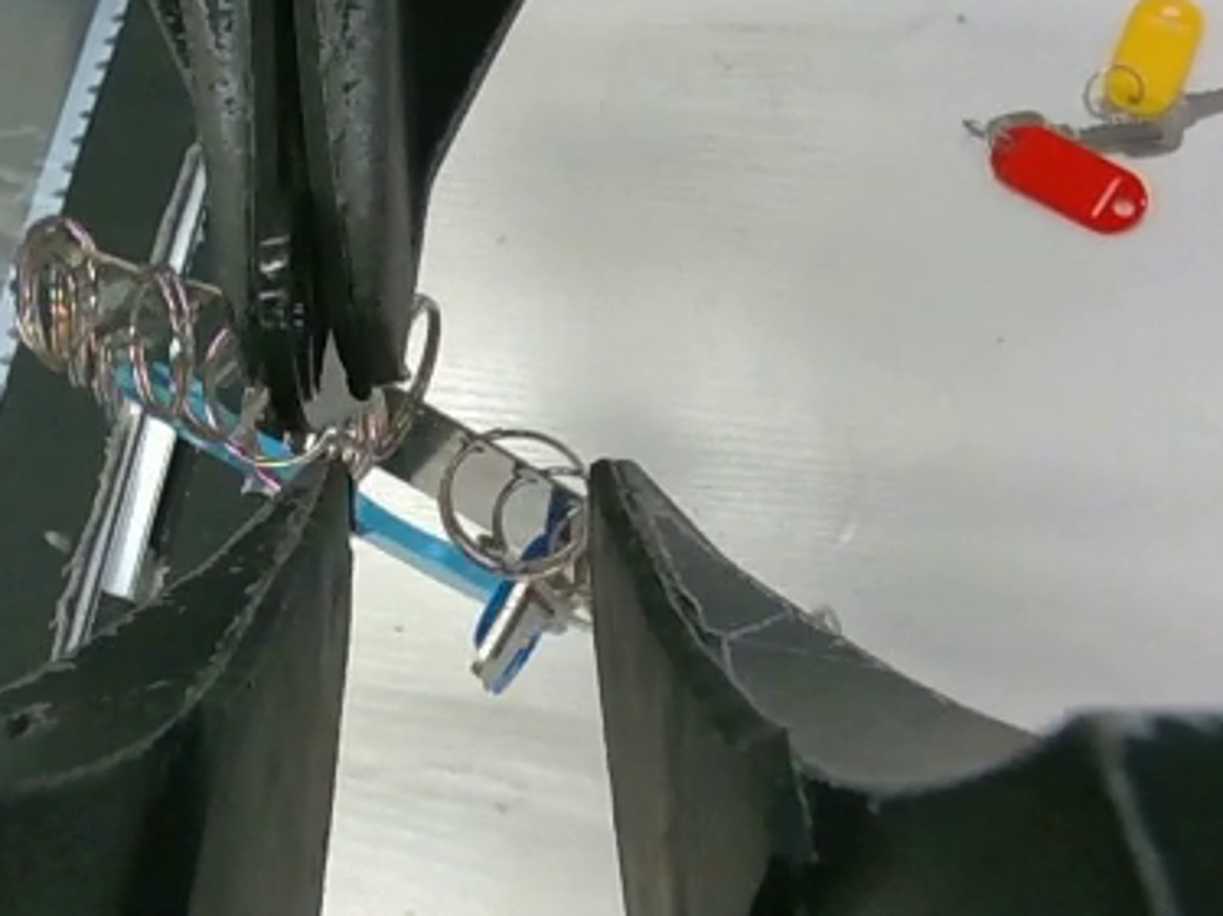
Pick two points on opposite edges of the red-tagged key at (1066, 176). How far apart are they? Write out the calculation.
Actual span ≈ 4.7 cm
Endpoints: (1000, 141), (1141, 216)
Apparent span = sqrt((1141 - 1000)^2 + (216 - 141)^2) = 160 px
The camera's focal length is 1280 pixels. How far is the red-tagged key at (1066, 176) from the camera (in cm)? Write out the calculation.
Depth = focal length * actual span / apparent span = 1280 * 4.7 / 160 = 37.6 cm
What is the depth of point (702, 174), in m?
0.420
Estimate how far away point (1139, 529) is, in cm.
35.4
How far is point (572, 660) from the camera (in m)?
0.368
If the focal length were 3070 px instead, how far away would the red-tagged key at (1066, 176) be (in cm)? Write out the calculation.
Depth = focal length * actual span / apparent span = 3070 * 4.7 / 160 = 90.2 cm
